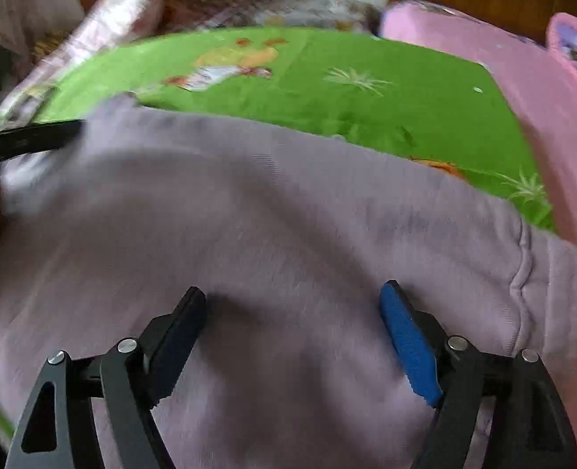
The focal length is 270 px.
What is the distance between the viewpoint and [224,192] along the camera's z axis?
0.137 m

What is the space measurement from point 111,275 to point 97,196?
6.1 centimetres

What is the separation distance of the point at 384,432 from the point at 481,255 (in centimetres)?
9.1

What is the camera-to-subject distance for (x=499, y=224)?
113 mm

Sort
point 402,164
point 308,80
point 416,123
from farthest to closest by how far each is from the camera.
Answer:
point 308,80
point 416,123
point 402,164

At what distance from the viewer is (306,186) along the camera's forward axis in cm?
13.8

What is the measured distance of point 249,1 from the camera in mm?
966

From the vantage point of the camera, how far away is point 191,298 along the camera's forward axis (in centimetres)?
9.8

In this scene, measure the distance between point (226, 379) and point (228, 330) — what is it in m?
0.020

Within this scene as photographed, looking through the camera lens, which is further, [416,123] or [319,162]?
[416,123]

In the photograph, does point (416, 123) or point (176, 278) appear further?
point (416, 123)

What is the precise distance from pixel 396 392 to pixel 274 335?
0.177 feet

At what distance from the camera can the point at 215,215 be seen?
0.131 m

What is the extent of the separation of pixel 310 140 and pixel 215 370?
12.9cm

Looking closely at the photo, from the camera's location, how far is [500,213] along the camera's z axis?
11.5 centimetres

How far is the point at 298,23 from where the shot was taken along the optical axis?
85.5cm

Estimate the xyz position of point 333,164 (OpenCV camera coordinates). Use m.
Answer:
(0.024, -0.038, 0.142)

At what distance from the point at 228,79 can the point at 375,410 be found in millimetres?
269

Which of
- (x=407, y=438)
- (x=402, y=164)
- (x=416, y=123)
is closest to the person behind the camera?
(x=407, y=438)

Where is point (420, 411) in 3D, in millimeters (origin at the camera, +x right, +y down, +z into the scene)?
(51, 70, 82)

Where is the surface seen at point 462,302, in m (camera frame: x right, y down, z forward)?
(0.076, 0.031, 0.100)

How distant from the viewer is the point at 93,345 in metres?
0.100

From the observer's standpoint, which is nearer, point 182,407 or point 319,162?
point 182,407
